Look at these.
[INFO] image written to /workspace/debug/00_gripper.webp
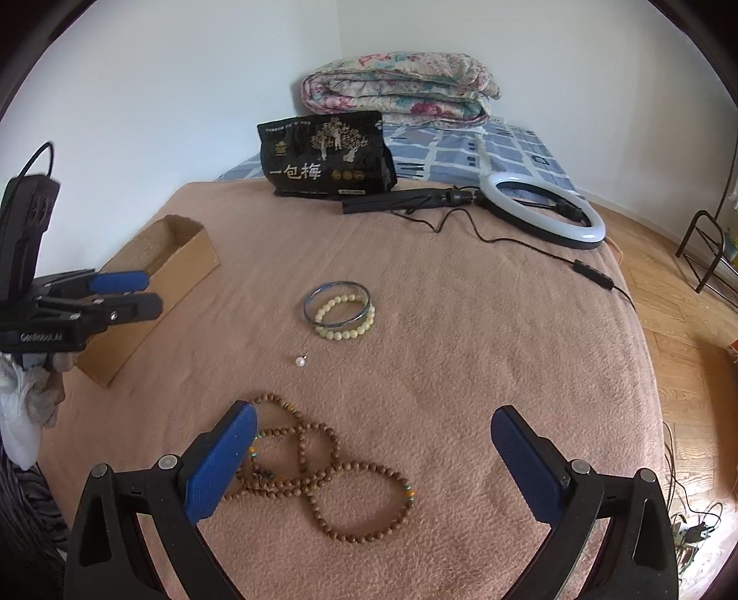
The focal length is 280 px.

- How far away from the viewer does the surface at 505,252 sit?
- 0.346 m.
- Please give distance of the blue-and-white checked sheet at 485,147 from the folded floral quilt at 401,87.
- 0.406 m.
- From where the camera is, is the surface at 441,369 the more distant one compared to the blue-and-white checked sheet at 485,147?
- No.
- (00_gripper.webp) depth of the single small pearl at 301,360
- 0.249 m.
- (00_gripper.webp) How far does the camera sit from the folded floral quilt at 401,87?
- 0.773 m.
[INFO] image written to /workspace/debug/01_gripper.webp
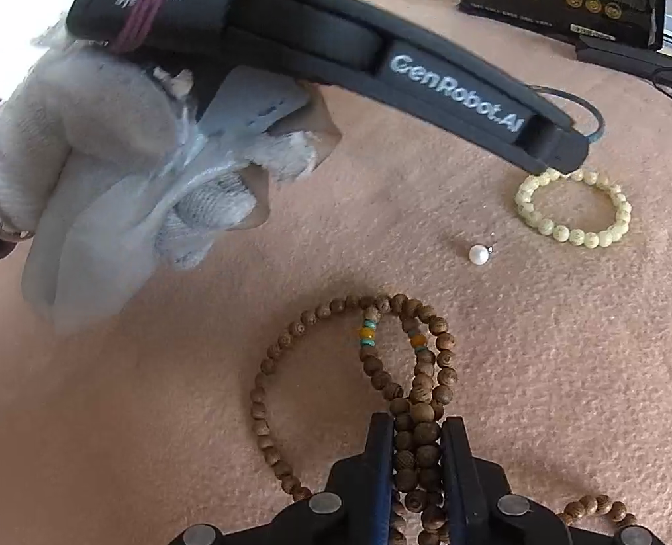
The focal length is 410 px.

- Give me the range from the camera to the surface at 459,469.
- 0.084 m.
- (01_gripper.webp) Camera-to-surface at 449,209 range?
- 0.194 m.
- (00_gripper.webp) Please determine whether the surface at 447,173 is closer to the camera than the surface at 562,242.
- No.
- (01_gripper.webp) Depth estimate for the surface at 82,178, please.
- 0.111 m.
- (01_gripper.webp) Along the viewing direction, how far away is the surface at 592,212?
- 0.175 m.
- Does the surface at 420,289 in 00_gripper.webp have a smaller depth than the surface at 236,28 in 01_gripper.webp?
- No.
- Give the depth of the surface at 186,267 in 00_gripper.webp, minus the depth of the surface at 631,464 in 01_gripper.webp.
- 0.207 m.
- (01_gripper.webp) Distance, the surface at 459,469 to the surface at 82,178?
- 0.138 m.
